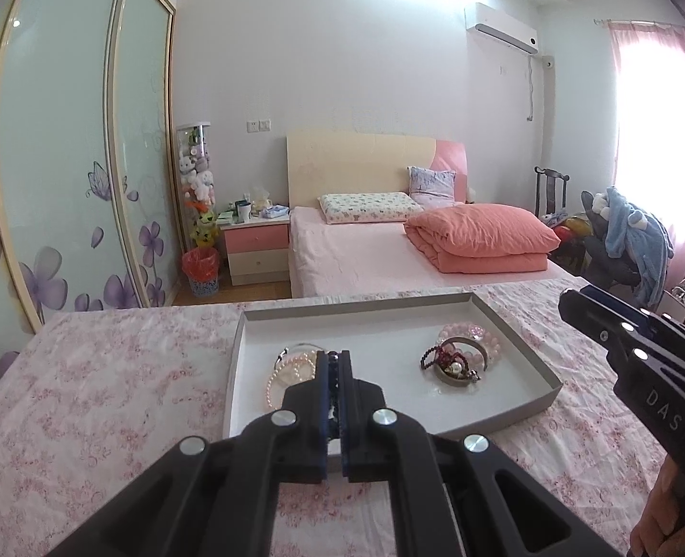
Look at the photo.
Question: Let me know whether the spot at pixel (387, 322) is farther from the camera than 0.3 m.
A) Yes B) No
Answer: A

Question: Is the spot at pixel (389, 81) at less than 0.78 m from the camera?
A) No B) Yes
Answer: A

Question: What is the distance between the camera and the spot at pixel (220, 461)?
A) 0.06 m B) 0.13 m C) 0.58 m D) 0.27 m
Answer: A

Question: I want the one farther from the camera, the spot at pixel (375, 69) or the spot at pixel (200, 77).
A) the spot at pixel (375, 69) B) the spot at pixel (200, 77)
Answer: A

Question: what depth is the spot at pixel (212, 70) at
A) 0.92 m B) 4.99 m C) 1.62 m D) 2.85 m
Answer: C

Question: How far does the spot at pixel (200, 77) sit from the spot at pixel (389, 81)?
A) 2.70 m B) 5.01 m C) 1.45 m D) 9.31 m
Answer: C

